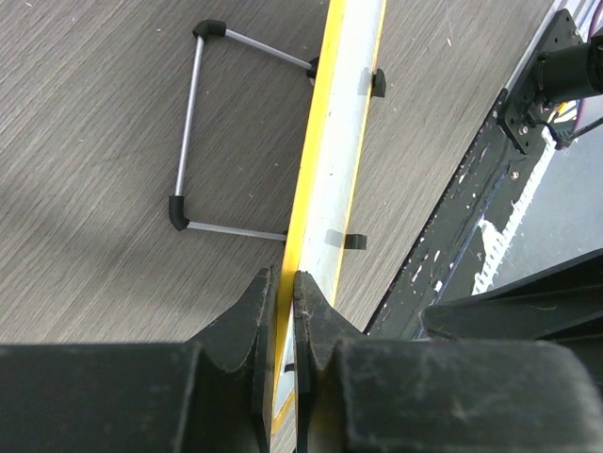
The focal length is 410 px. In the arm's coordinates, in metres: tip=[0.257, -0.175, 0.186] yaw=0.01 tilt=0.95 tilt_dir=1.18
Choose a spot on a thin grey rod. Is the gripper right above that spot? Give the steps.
Thin grey rod: pixel (199, 41)
Where the gripper would land: (174, 248)
Error right in the picture: about 0.019 m
Error up in the picture: about 0.153 m
Picture right, in the arm's axes = (cos(yaw), sin(yaw)) = (cos(0.01), sin(0.01)) = (1.000, 0.010)
Picture up, in the arm's axes = (-sin(yaw), cos(yaw)) = (-0.010, 1.000)
Move = error right * picture right + error up * picture up = 0.019 * (1.000, 0.010) + 0.153 * (-0.010, 1.000) = (0.017, 0.153) m
New position = tip + move = (0.257, -0.175) + (0.017, 0.153) = (0.274, -0.022) m
Distance to move = sqrt(0.017^2 + 0.153^2) = 0.154 m
Lined up (within 0.02 m)? 0.154 >= 0.02, so no
